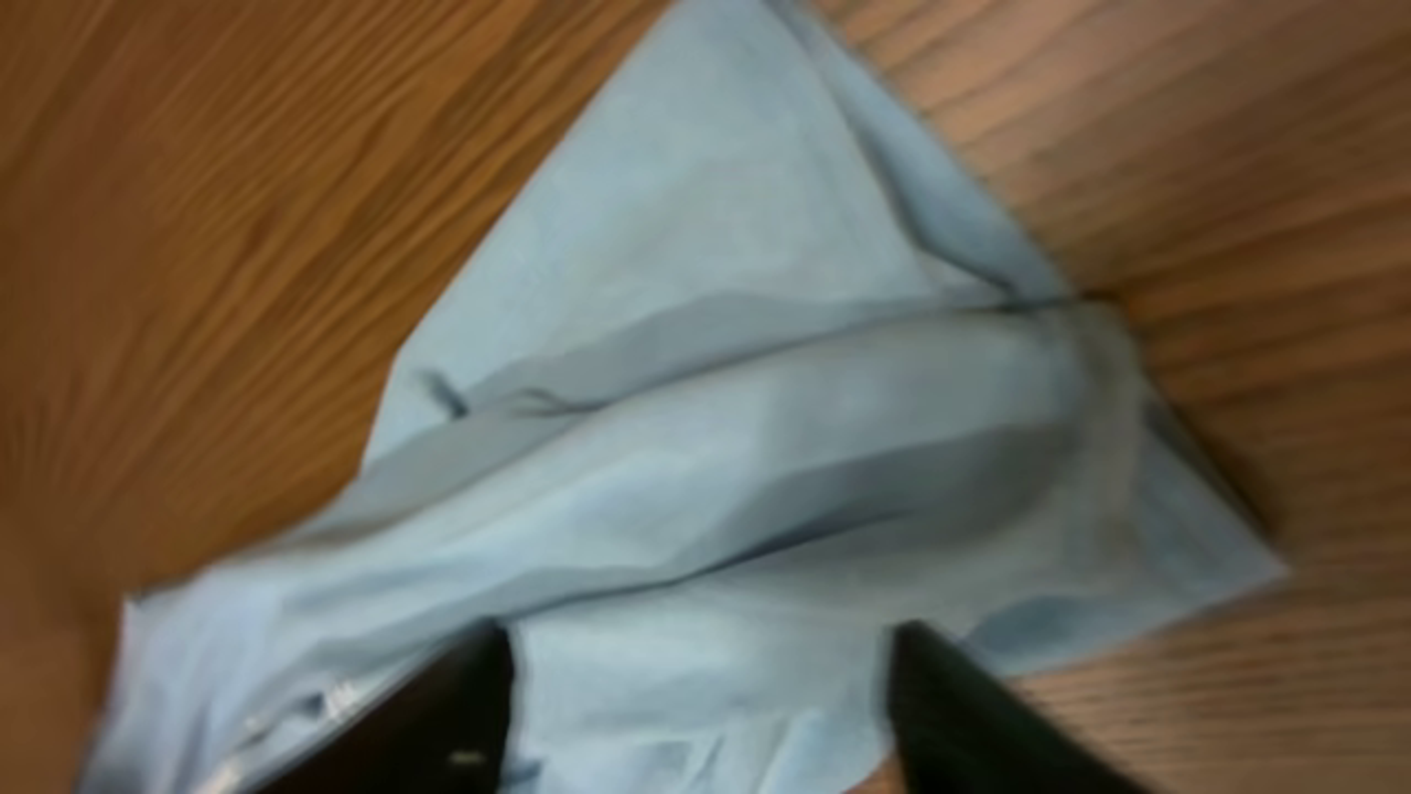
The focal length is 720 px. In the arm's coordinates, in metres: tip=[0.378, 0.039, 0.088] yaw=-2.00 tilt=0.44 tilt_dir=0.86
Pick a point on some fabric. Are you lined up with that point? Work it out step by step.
Fabric: at (810, 440)
Spot straight below the gripper: (843, 449)
Gap right in the picture ≈ -0.007 m
Gap up in the picture ≈ 0.001 m
Picture right, in the arm's axes = (cos(yaw), sin(yaw)) = (cos(-2.00), sin(-2.00)) = (-0.416, -0.909)
Picture up, in the arm's axes = (-sin(yaw), cos(yaw)) = (0.909, -0.416)
Move = gap right × picture right + gap up × picture up = -0.007 × (-0.416, -0.909) + 0.001 × (0.909, -0.416) = (0.004, 0.006) m
Goal = tip + move = (0.378, 0.039) + (0.004, 0.006) = (0.382, 0.045) m
Distance to move = √(0.004² + 0.006²) = 0.007 m
Lined up (within 0.02 m)? 0.007 < 0.02, so yes
